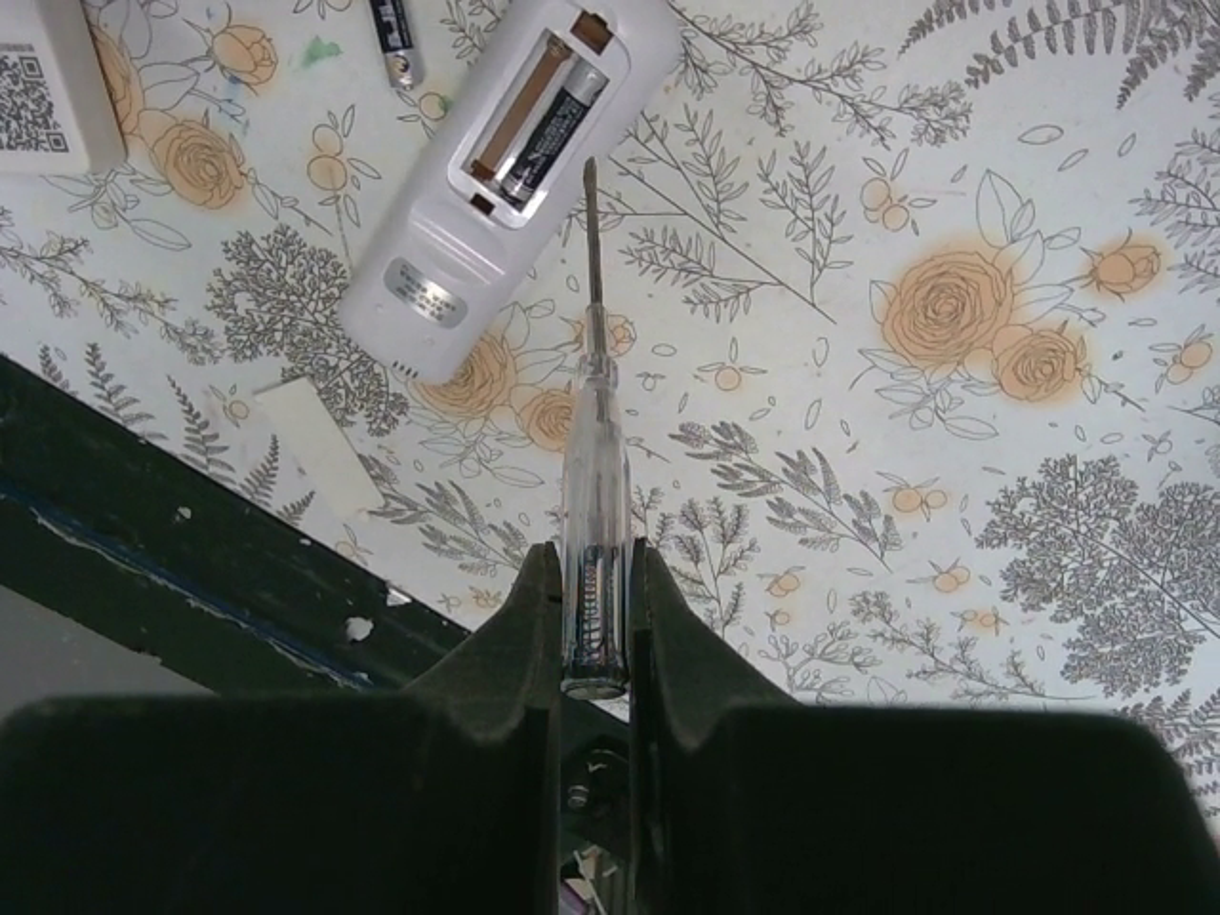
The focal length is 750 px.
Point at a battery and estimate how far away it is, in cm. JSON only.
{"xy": [586, 81], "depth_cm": 20.5}
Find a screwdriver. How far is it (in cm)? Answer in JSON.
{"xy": [595, 456], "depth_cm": 14.6}
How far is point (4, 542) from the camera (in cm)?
33.1
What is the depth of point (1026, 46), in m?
0.211
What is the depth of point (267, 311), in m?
0.267
